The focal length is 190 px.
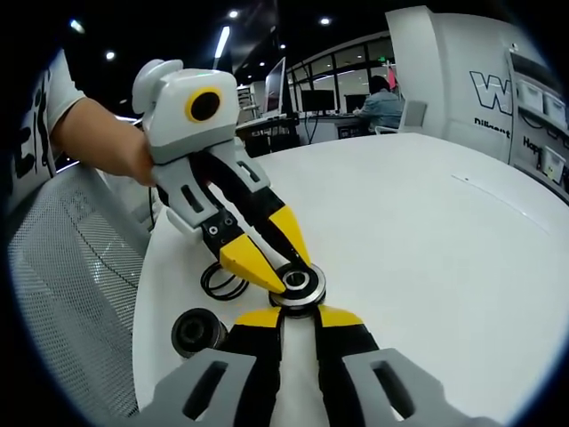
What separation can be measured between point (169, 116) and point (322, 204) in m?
0.213

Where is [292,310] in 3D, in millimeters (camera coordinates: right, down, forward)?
(-1, 63, 118)

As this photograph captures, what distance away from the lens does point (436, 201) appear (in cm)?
22.4

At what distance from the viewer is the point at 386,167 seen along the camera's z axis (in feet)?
1.175

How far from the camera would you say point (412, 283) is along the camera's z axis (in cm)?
12.6

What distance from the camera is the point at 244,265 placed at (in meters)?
0.110

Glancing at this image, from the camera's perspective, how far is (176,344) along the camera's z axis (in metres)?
0.085

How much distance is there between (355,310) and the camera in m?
0.119

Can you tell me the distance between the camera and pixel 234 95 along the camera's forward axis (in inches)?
3.83

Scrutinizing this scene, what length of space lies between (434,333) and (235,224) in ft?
0.524

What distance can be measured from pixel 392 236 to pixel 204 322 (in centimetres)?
18.9

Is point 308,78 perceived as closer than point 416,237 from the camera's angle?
No

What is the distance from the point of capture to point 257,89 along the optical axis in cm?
412.3

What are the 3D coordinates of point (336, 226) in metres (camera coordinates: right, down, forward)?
(0.048, 0.009, 0.209)

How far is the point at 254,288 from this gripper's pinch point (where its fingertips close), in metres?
0.044

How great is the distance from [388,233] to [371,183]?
0.138 m

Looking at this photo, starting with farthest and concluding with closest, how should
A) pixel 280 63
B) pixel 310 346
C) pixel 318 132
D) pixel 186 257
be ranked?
pixel 318 132
pixel 280 63
pixel 186 257
pixel 310 346

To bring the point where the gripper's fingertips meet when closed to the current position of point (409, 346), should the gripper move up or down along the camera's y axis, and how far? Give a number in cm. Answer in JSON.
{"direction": "down", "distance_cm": 2.2}

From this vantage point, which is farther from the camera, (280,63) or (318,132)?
(318,132)

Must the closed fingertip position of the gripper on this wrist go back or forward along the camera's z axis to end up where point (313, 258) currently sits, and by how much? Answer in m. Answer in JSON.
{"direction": "forward", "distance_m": 0.047}

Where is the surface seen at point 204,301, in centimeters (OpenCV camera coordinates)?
(-7.7, 7.2, 14.0)

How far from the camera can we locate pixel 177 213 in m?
0.108

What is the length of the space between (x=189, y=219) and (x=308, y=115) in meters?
2.696

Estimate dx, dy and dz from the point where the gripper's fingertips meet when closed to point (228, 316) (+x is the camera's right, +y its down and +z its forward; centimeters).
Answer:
(-5.5, 1.4, 0.1)

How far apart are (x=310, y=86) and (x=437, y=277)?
4761 millimetres

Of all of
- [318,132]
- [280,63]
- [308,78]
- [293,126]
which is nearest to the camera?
[280,63]
